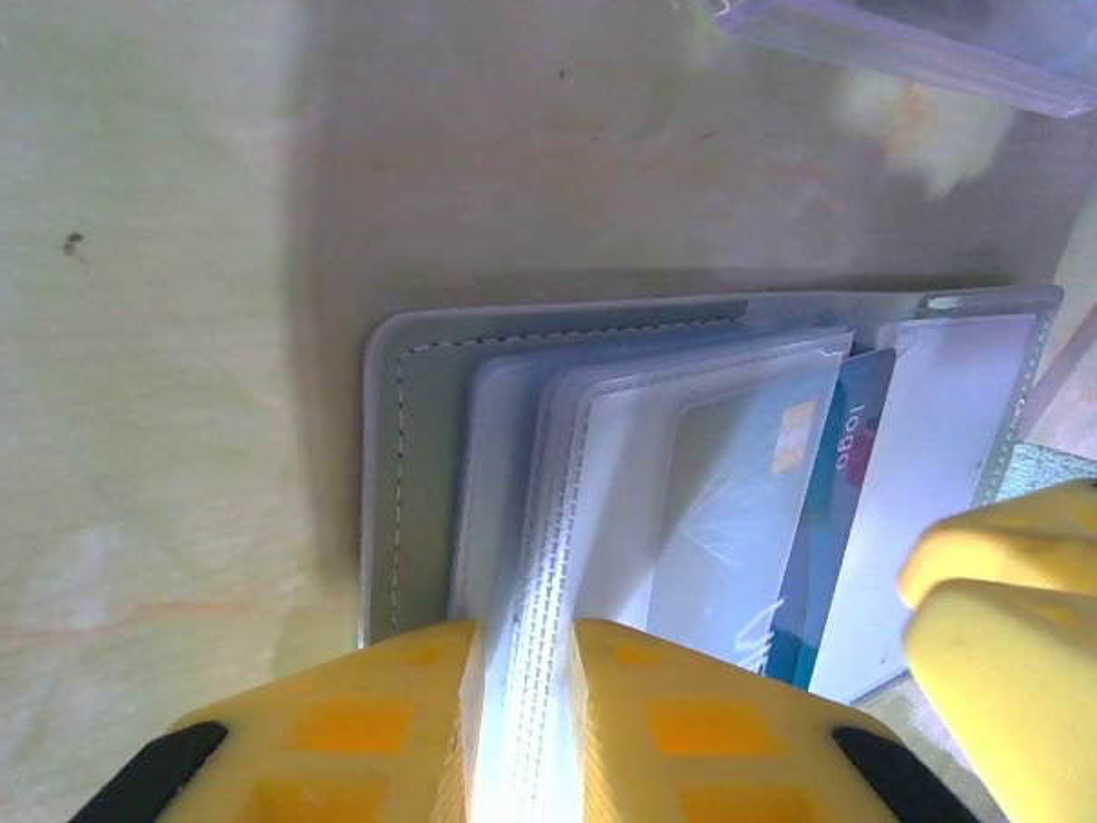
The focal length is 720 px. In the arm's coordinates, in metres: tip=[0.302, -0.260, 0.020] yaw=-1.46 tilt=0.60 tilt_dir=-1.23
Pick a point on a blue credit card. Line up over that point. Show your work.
Blue credit card: pixel (865, 376)
Where the gripper would land: (524, 609)
Offset right in the picture ≈ 0.066 m
Offset up in the picture ≈ 0.021 m
Picture right, in the arm's axes = (cos(yaw), sin(yaw)) = (cos(-1.46), sin(-1.46)) = (0.111, -0.994)
Picture up, in the arm's axes = (-sin(yaw), cos(yaw)) = (0.994, 0.111)
Move = offset right × picture right + offset up × picture up = 0.066 × (0.111, -0.994) + 0.021 × (0.994, 0.111) = (0.028, -0.063) m
Goal = tip + move = (0.302, -0.260) + (0.028, -0.063) = (0.330, -0.323) m
Length of the move = √(0.028² + (-0.063)²) = 0.069 m
Lined up already (within 0.02 m)? 0.069 ≥ 0.02, so no
